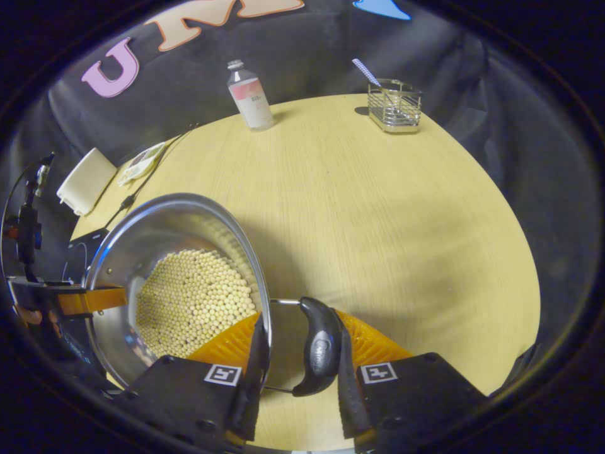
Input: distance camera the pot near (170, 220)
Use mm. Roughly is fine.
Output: 204
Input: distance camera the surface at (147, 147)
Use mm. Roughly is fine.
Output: 534
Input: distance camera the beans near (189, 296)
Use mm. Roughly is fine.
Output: 196
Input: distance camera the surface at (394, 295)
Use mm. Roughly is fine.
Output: 164
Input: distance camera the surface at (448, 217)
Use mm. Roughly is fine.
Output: 192
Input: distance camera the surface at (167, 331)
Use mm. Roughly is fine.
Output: 172
